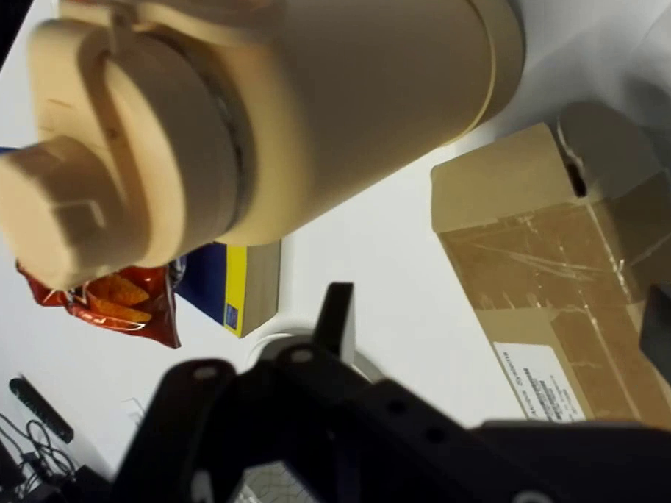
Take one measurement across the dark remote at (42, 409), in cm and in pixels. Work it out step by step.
Physical span ≈ 17.6 cm
Endpoints: (12, 378), (71, 439)
Span in pixels = √((71 - 12)² + (439 - 378)²) = 85 px
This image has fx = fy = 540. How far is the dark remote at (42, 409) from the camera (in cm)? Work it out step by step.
Distance = focal length × physical span / span in pixels = 540 × 17.6 / 85 = 111.8 cm
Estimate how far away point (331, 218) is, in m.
0.458
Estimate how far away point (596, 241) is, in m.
0.247
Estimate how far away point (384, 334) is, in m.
0.478
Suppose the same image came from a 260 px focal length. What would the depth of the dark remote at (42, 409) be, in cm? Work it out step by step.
Distance = focal length × physical span / span in pixels = 260 × 17.6 / 85 = 53.8 cm
